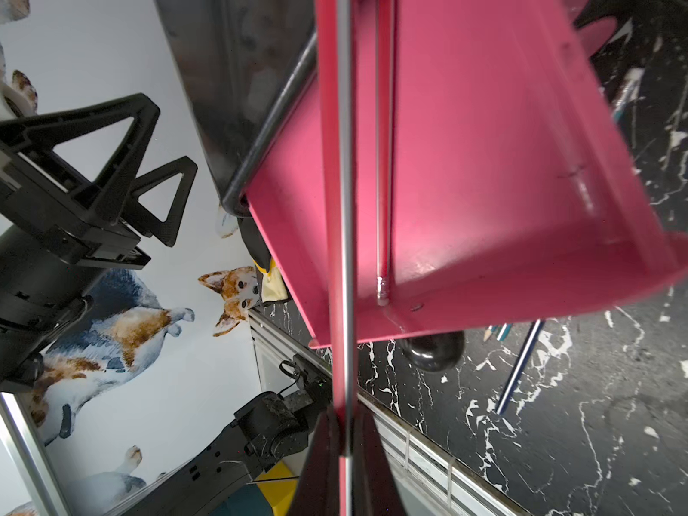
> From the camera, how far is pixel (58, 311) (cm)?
The distance between the lens and pixel (58, 311) is 20 cm.
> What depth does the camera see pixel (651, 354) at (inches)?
The z-distance from the camera to pixel (651, 354) is 7 in.
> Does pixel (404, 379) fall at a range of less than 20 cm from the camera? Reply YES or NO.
NO.
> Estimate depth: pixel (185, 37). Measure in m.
Relative to the camera, pixel (185, 37) sits at a depth of 0.15 m.
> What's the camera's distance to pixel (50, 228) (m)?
The distance between the lens and pixel (50, 228) is 0.17 m.
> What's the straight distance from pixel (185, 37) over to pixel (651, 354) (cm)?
The vector from pixel (185, 37) to pixel (651, 354) has a length of 32 cm.
